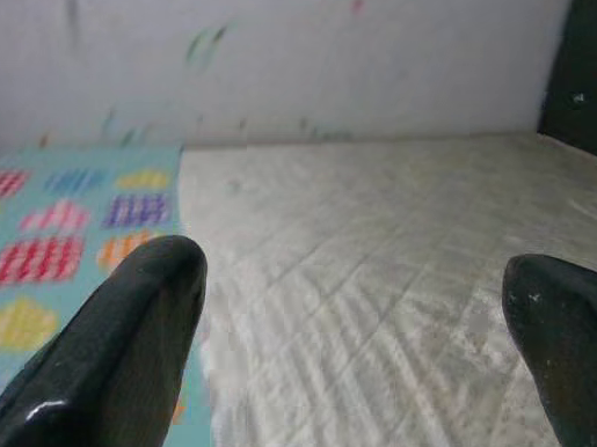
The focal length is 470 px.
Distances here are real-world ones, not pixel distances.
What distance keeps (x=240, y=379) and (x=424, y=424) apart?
0.734 ft

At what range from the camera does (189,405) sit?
1.778 feet

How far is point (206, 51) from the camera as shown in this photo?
1263 mm

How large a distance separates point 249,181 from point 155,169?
23.4 centimetres

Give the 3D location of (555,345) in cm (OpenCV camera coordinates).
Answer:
(4.5, 2.1, 7.9)

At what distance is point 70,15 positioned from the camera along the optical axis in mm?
1156

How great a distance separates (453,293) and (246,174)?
0.615 metres

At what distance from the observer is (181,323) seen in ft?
0.290

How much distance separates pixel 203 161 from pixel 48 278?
55.7 cm

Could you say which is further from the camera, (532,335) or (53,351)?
(532,335)

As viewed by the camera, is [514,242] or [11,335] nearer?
[11,335]

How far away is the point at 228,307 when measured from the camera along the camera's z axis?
0.704 m

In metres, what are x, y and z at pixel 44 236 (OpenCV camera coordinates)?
(-0.450, 0.024, 0.866)

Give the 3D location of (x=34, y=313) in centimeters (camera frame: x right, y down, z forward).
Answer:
(-37.4, 12.8, 68.7)

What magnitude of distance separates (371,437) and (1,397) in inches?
19.77

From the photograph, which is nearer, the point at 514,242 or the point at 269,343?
the point at 269,343

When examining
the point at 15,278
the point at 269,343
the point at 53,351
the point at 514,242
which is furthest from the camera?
the point at 514,242

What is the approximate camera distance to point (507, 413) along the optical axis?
0.528 metres

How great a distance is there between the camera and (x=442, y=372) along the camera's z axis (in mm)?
588

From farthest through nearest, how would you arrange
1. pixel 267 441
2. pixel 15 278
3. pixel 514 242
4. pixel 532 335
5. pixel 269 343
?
pixel 514 242 > pixel 15 278 > pixel 269 343 > pixel 267 441 > pixel 532 335

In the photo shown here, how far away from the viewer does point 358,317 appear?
68.3 cm

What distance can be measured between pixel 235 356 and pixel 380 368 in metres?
0.188

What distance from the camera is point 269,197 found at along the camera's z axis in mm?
1054
